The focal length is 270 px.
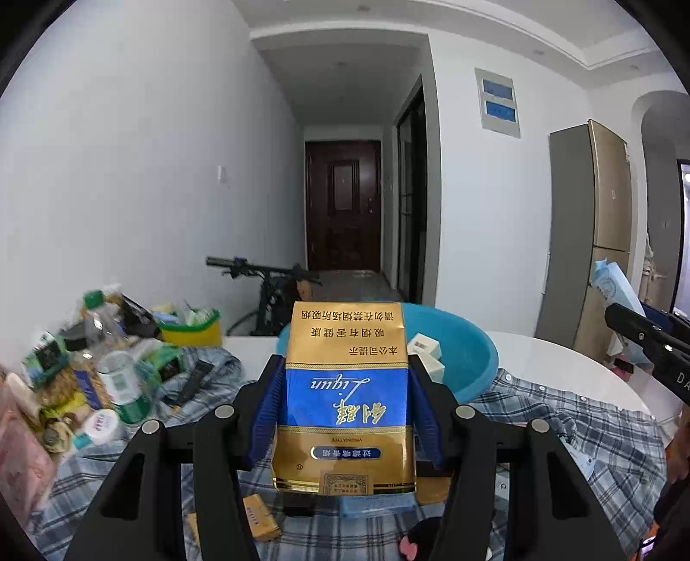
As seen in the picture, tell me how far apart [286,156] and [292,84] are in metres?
0.862

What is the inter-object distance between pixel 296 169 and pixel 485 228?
101.22 inches

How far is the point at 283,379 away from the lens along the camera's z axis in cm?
10.2

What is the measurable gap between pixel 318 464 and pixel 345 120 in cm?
424.6

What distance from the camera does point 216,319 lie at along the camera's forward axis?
52.4 cm

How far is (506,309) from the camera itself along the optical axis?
66.68 inches

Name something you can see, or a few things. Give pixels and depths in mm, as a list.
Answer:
- gold-and-blue packet (346, 401): 97 mm
- blue basin (475, 358): 384 mm

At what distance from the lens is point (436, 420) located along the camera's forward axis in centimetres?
7.3

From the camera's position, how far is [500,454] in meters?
0.060

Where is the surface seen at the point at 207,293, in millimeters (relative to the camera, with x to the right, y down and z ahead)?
(-659, 12, 1151)

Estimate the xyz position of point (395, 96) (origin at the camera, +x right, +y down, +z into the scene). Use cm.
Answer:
(58.7, -223.8, 240.7)

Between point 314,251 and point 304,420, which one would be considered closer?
point 304,420

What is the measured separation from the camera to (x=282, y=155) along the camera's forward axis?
2.499 meters

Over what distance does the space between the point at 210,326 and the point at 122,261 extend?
1.413 feet

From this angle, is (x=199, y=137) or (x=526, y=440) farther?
(x=199, y=137)

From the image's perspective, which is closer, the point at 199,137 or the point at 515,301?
the point at 199,137

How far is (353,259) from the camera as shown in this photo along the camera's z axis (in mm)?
4313

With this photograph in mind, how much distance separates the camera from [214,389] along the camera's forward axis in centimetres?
36.2
